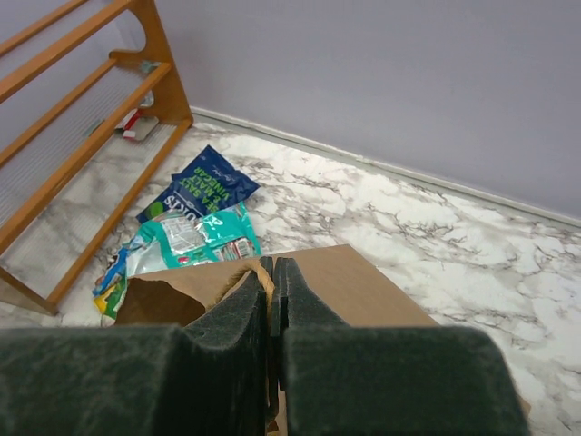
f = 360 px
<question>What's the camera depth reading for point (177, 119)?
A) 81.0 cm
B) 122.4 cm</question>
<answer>A)</answer>
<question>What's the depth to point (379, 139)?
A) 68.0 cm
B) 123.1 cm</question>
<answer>A)</answer>
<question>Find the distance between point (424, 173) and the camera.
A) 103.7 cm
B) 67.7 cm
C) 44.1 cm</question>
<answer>B)</answer>
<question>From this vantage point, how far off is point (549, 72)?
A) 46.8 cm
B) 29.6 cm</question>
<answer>A)</answer>
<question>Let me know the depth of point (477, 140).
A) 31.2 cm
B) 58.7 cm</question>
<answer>B)</answer>
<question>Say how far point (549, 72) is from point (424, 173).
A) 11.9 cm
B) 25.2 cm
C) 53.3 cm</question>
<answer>B)</answer>
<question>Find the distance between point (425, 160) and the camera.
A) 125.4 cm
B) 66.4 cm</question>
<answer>B)</answer>
